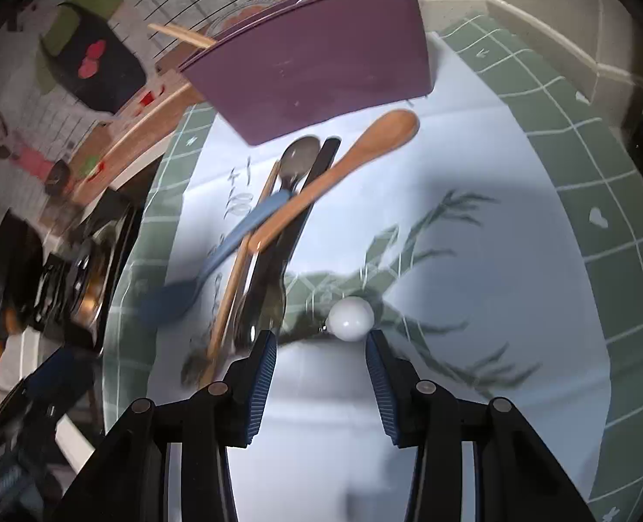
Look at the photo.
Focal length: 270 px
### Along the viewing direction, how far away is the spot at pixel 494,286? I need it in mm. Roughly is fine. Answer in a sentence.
Relative to the camera, the spot at pixel 494,286 sits at a depth of 111 mm.

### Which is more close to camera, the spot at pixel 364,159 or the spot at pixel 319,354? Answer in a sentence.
In the depth comparison of the spot at pixel 364,159 and the spot at pixel 319,354, the closer one is the spot at pixel 319,354.

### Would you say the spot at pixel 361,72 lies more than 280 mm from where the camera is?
no

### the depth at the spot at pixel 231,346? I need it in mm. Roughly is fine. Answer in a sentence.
The distance between the lens and the spot at pixel 231,346 is 155 mm.

